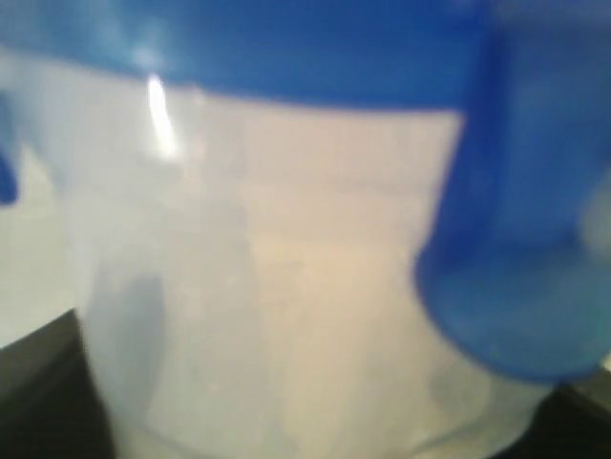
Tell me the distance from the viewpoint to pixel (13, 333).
14.2 in
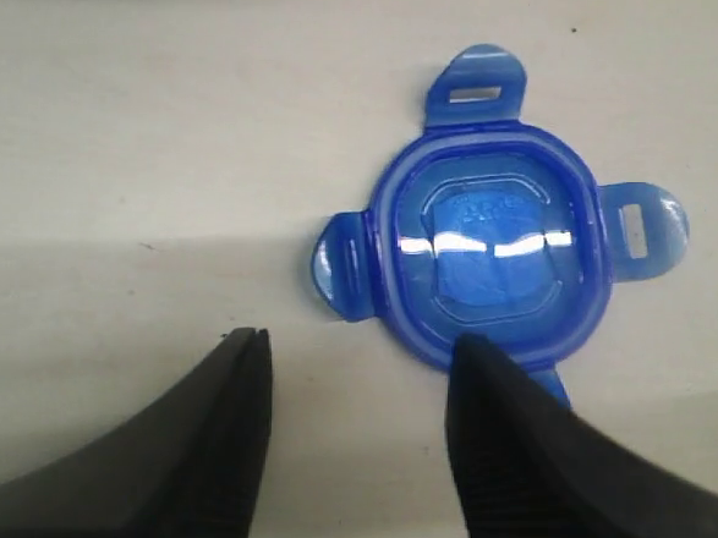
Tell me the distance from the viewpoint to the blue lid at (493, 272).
8.1 in
